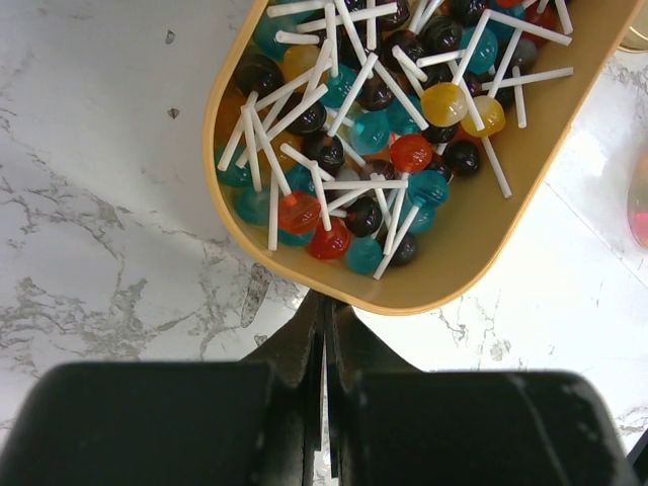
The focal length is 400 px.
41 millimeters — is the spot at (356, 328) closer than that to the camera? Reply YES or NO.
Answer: NO
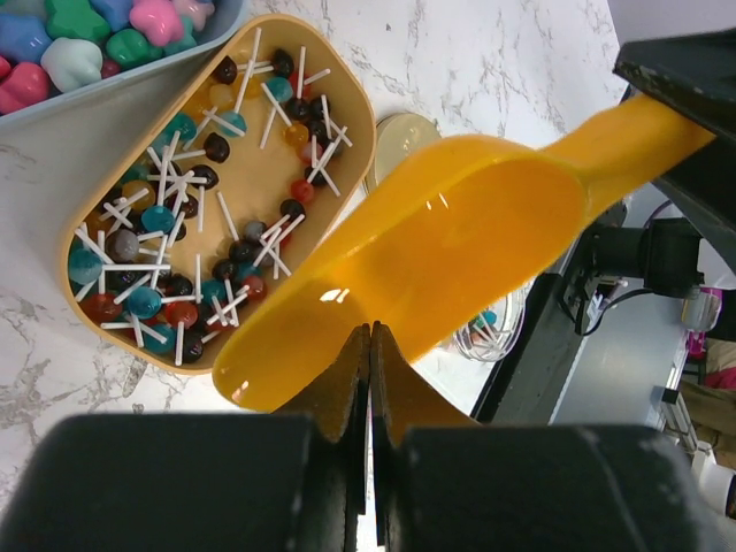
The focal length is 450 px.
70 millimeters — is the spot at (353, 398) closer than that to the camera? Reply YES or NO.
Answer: NO
